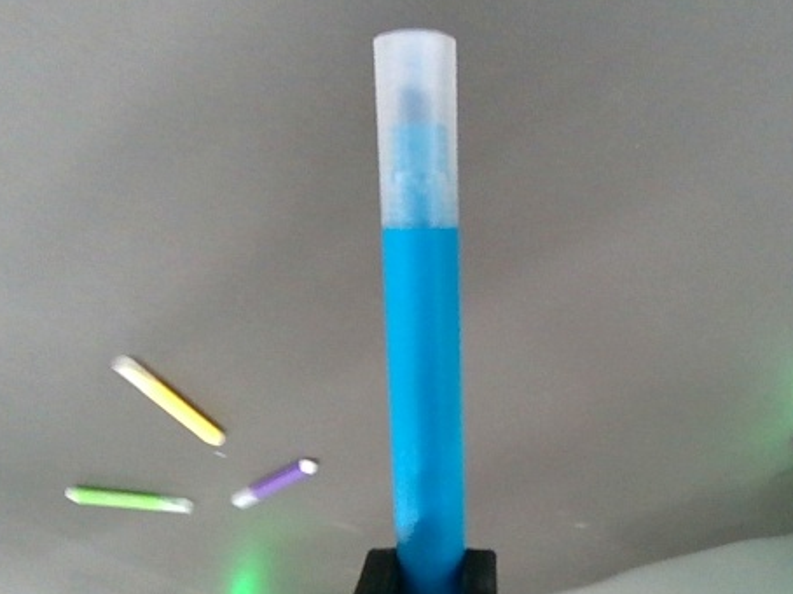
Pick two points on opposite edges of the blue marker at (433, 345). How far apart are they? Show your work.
Physical span ≈ 1.4 cm
Edges: (389, 346), (459, 345)
Span in pixels = √((459 − 389)² + (346 − 345)²) = 70 px
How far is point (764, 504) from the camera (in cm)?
79.1
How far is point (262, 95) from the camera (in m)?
0.400
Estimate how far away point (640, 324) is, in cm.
55.2
